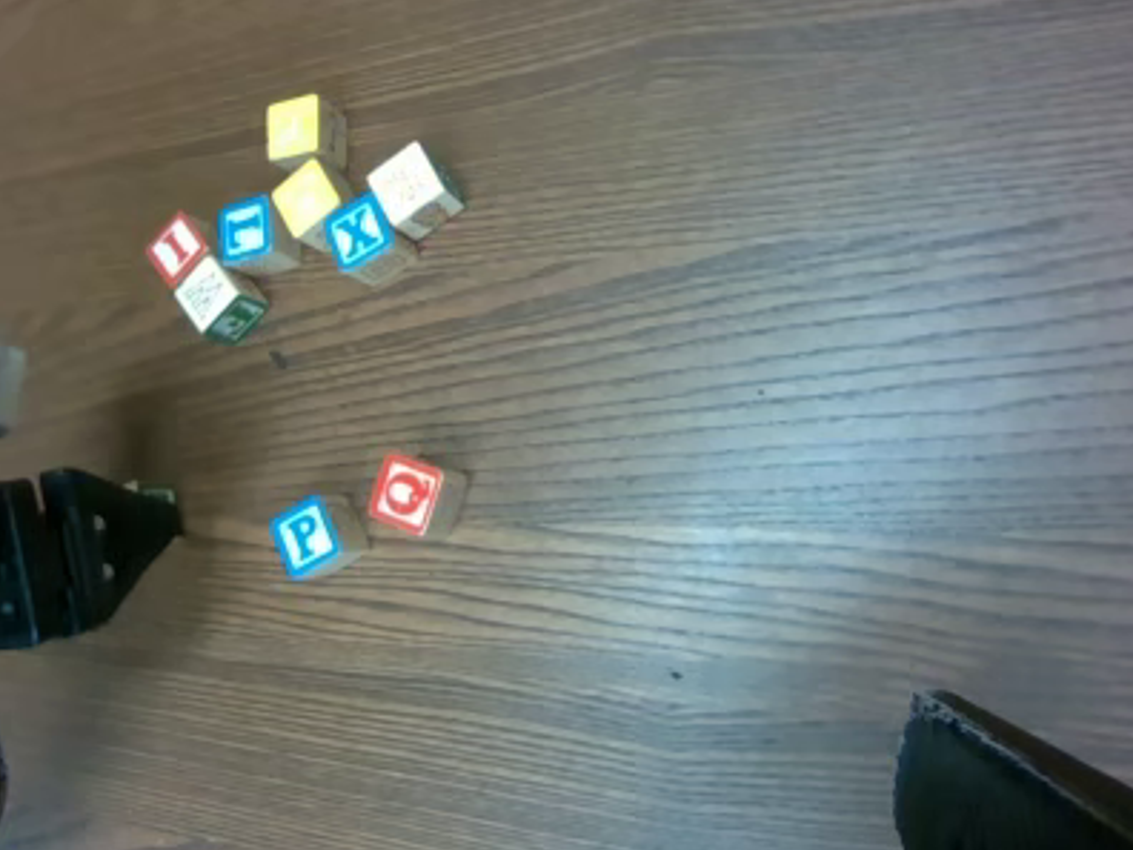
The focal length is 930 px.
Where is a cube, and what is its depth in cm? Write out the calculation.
Location: (218, 299)
Opposite edges: (187, 276), (252, 328)
Size in the image = sqrt((252 - 187)^2 + (328 - 276)^2) = 83 px
Actual size: about 4.2 cm
Depth = focal length * actual size / size in the image = 930 * 4.2 / 83 = 47.1 cm
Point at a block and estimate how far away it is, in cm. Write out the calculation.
Location: (321, 542)
Opposite edges: (304, 499), (333, 571)
Size in the image = sqrt((333 - 304)^2 + (571 - 499)^2) = 78 px
Actual size: about 3.5 cm
Depth = focal length * actual size / size in the image = 930 * 3.5 / 78 = 41.7 cm
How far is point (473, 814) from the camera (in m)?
0.411
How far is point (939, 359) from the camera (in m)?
0.357
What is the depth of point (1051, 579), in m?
0.333
